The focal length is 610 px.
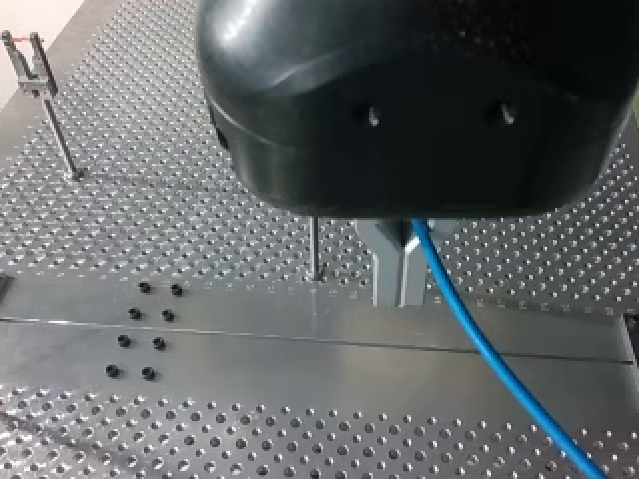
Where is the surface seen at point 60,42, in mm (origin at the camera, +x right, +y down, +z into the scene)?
(-365, -278, 893)

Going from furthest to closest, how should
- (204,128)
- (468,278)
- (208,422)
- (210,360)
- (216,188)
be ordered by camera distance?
(204,128)
(216,188)
(468,278)
(210,360)
(208,422)

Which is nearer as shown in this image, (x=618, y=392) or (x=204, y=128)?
(x=618, y=392)

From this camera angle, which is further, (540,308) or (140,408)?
(540,308)

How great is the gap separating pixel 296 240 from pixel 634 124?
1.515 feet

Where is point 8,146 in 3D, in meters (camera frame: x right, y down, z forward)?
(-0.360, -0.107, 0.732)

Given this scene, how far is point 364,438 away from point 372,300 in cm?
13.8

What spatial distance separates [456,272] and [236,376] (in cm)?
23.4

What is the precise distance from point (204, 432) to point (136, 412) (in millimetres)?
58

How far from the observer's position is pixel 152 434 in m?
0.48

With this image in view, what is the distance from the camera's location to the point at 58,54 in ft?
2.85

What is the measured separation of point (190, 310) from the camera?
56.5cm

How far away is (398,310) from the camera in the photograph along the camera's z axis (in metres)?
0.56

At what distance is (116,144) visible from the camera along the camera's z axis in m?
0.73

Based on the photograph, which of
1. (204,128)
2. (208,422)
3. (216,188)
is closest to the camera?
(208,422)

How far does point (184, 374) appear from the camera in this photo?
1.696 feet

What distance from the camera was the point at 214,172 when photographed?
2.290 ft

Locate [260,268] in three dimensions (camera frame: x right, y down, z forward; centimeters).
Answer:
(-5.8, 2.9, 60.0)

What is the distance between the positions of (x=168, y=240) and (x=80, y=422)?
20.2cm

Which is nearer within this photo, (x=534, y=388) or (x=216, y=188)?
(x=534, y=388)

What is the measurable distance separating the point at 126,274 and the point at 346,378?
240 millimetres

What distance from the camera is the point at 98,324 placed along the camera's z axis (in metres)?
0.56

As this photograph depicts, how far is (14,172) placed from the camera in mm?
700
